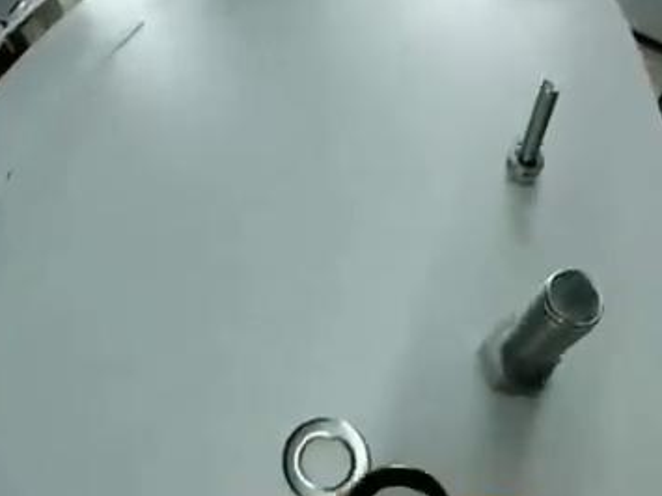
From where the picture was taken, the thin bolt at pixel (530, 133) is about 17 centimetres away.
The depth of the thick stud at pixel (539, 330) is 11 centimetres.
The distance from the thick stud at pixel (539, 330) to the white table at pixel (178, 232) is 20 centimetres.
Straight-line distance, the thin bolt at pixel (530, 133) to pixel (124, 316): 24 centimetres.
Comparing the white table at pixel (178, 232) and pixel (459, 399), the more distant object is the white table at pixel (178, 232).
